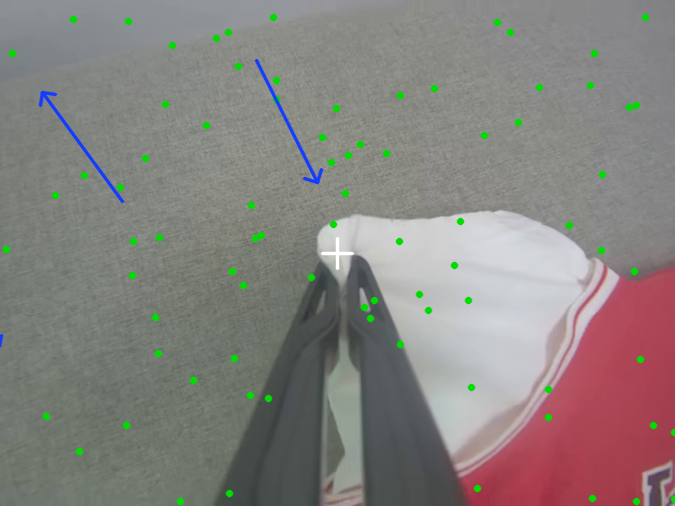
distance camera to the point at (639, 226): 20.6 cm
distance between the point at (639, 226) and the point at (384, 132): 17.5 cm
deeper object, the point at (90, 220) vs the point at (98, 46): The point at (98, 46)
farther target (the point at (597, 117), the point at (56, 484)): The point at (597, 117)
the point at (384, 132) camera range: 20.9 cm
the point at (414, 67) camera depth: 22.9 cm
